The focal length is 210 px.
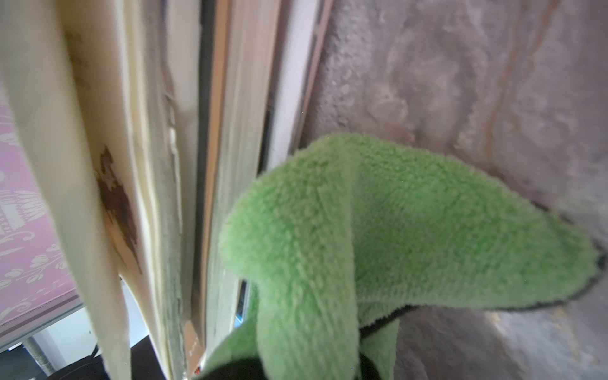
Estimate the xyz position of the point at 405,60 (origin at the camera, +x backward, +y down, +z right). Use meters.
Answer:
(-0.078, -0.043, 0.037)

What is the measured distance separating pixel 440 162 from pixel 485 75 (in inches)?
1.12

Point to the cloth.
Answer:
(378, 230)

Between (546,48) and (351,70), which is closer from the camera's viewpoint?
(546,48)

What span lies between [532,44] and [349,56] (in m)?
0.055

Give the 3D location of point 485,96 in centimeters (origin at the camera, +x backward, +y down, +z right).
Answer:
(-6.8, -2.7, 5.9)

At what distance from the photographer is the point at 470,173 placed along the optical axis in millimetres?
69

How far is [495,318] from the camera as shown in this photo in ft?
0.272

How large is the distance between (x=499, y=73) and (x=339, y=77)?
0.173 feet

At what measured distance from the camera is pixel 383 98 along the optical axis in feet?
0.278

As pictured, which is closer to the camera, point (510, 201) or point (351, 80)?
point (510, 201)

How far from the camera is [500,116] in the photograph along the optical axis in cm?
6.8

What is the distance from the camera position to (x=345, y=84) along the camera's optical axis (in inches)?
3.56

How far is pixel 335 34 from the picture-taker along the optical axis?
0.087m

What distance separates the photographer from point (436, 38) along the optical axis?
71 mm

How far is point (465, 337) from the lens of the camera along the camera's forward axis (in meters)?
0.091

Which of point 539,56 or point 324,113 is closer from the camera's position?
point 539,56

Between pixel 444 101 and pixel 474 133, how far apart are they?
1.4cm
